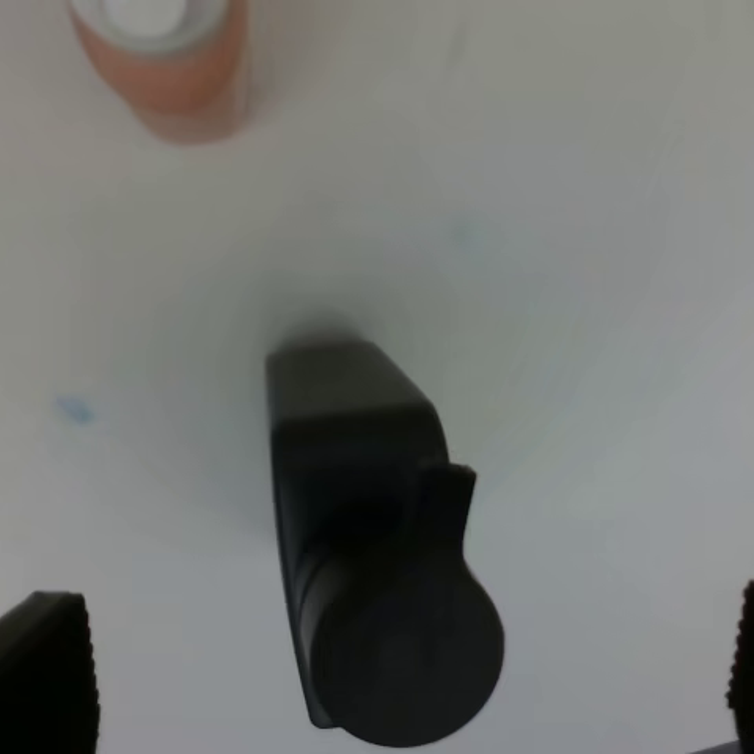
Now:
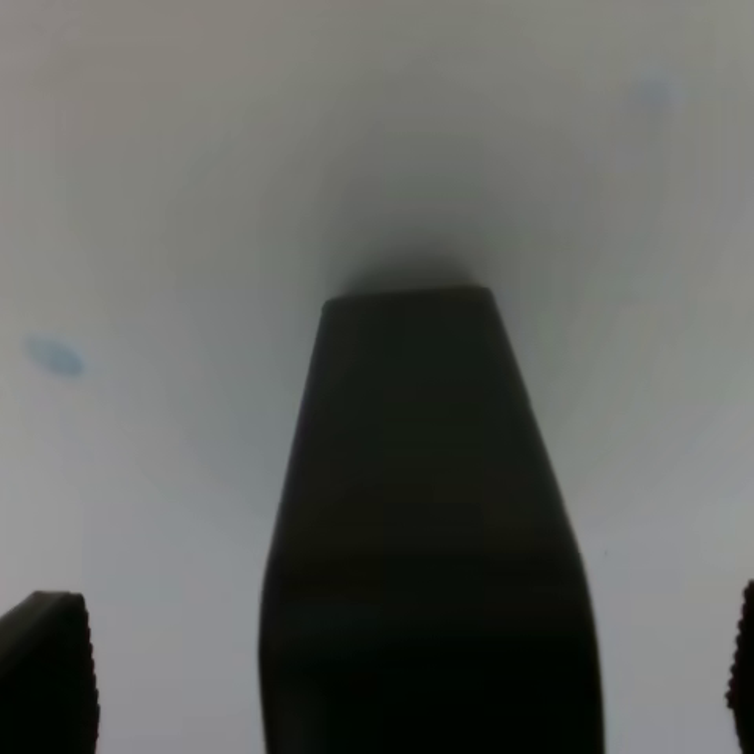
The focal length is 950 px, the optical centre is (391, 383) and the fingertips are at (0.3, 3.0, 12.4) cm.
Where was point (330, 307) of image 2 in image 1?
[269, 358]
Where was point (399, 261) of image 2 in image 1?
[312, 327]
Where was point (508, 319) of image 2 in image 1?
[392, 355]
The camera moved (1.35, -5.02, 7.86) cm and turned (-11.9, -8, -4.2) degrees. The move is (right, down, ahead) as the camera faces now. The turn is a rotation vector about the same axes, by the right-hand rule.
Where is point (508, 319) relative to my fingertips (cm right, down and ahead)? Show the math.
Same point in image 1: (392, 355)
Lens distortion: small
Without the rotation = (392, 355) rotated by (11.9, 8, 4.2) degrees = (537, 157)
Disparity in y = 157 − 319 = -162 px
Pixels from centre = 157 − 383 = -226 px
Depth = (focal length × move down − pixels from centre × move ahead) ÷ disparity = (950 × (-5.02) − (-226) × 7.86) ÷ (-162) = (-4769 − (-1776.36)) ÷ (-162) = -2992.64 ÷ (-162) = 18.5 cm
Right of the camera = (x − centre x) × depth ÷ focal length = (508 − 391) × 18.5 ÷ 950 = 2.3 cm
Down from the camera = (y − centre y) × depth ÷ focal length = (319 − 383) × 18.5 ÷ 950 = -1.2 cm
From the fingertips = (right, down, depth) − fingertips = (2.3, -1.2, 18.5) − (0.3, 3.0, 12.4) = (2.0, -4.2, 6.1) cm
Would closing now pinch that exact spot? no
